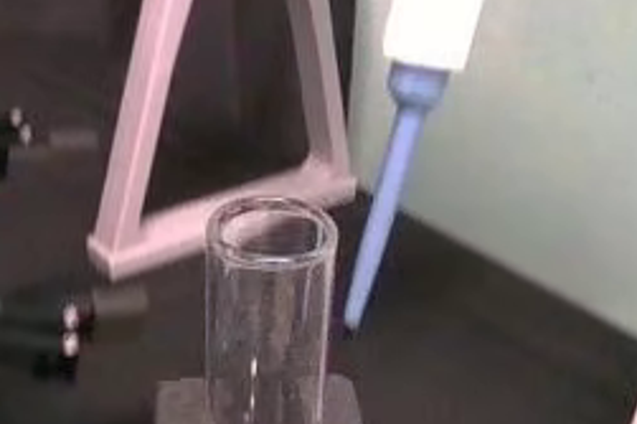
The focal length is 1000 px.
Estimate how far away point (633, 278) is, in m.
0.80
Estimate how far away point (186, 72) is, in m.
0.91
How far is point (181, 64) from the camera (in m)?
0.90
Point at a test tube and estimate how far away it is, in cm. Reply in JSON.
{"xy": [295, 298], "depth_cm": 13.5}
